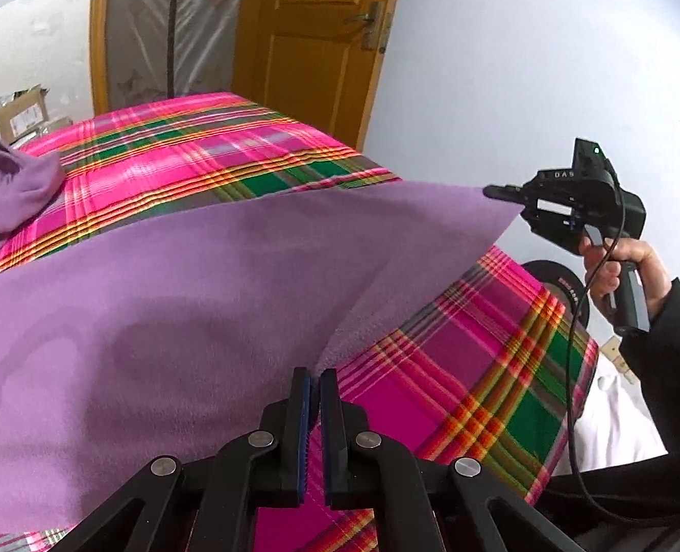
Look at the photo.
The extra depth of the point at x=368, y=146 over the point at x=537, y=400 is 96.0 centimeters.
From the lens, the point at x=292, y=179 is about 29.2 centimeters away.
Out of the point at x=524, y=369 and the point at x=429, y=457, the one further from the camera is the point at x=524, y=369.
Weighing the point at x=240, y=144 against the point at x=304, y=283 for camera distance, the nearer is the point at x=304, y=283.
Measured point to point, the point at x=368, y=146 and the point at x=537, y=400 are 111.6 centimeters apart.
